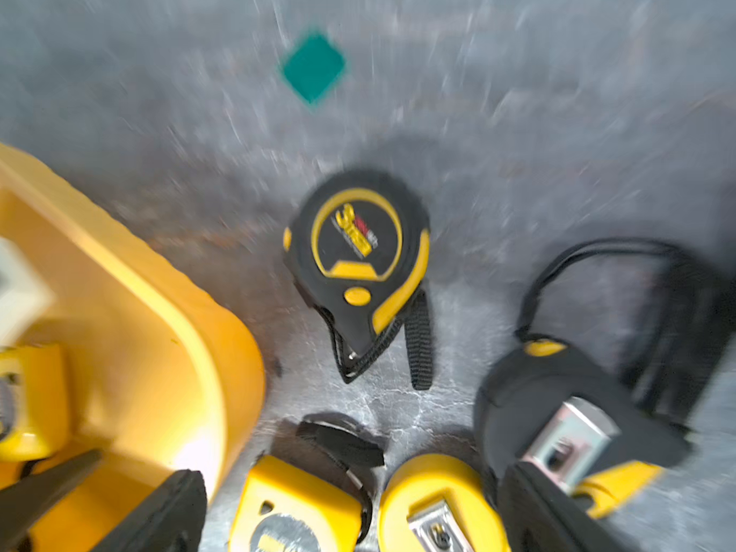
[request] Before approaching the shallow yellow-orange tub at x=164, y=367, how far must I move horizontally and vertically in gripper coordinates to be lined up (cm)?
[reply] The gripper should go 11.0 cm left and 4.2 cm down.
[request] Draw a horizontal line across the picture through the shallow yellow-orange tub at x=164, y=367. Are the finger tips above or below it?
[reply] In the picture, the finger tips are below the shallow yellow-orange tub at x=164, y=367.
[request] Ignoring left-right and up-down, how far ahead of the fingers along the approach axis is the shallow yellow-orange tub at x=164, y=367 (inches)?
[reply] Close to 4.1 in.
